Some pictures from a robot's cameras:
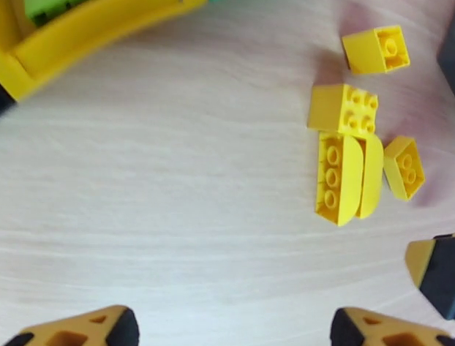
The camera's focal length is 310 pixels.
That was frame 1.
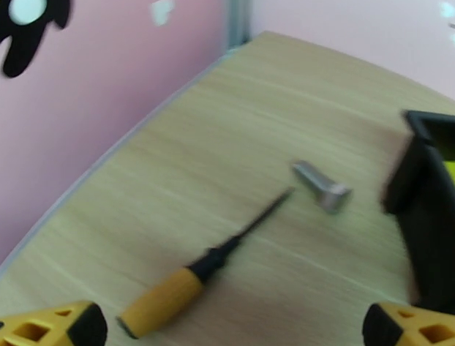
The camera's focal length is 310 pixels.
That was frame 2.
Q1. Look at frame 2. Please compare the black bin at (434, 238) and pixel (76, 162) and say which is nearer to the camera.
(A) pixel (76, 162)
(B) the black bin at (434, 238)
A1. B

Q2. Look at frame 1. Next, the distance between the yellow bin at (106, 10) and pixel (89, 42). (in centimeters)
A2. 1.9 cm

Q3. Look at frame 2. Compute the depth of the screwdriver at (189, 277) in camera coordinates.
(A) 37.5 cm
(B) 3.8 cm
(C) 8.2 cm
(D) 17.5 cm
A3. D

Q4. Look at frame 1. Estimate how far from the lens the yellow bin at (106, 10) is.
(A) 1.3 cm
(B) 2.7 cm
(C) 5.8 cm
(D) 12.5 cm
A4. D

